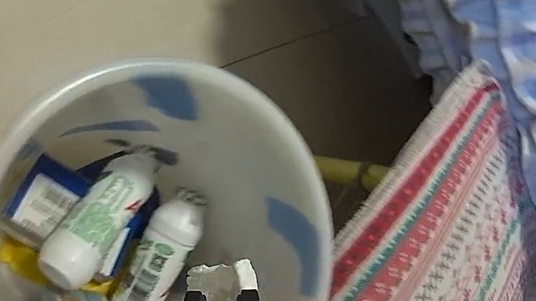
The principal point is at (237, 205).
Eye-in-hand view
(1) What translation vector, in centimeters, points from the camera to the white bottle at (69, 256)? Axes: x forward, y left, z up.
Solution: 24.0, 9.3, -3.4
